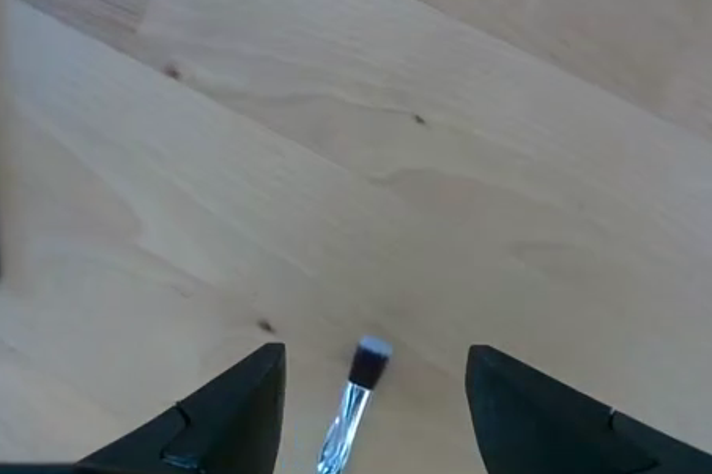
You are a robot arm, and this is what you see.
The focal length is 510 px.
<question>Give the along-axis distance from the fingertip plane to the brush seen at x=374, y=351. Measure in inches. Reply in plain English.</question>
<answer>To be level with the brush seen at x=374, y=351, the gripper must still advance 1.1 in.</answer>
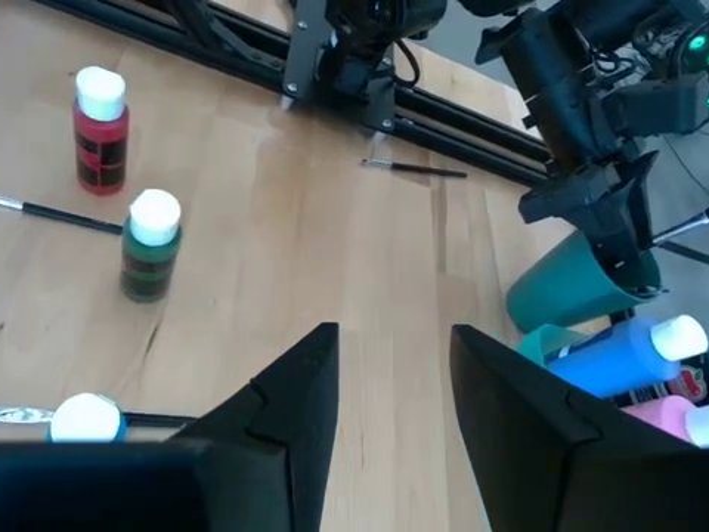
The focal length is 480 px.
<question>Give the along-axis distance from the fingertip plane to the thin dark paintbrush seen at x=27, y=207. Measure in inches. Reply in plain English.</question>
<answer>To be level with the thin dark paintbrush seen at x=27, y=207, the gripper must still advance 9.2 in.</answer>
